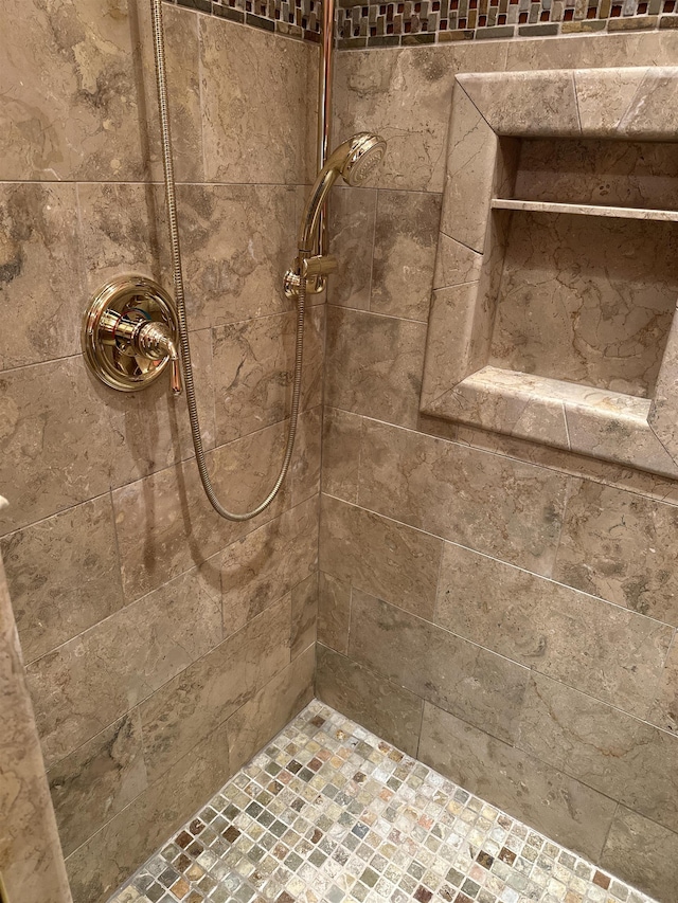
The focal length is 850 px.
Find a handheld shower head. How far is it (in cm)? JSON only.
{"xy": [352, 174], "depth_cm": 126.9}
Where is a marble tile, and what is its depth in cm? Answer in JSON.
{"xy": [464, 495], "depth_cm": 152.6}
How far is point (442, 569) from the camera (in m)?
1.605
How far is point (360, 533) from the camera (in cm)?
170.8
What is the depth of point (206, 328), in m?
1.346
